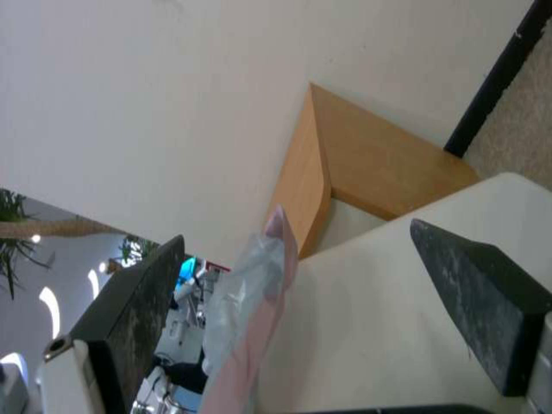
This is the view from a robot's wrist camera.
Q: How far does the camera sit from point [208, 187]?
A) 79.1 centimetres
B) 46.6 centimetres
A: A
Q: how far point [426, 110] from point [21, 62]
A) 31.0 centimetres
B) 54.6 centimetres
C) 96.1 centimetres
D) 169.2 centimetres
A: C
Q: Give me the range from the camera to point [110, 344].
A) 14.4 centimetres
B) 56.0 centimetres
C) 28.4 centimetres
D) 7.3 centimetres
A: D
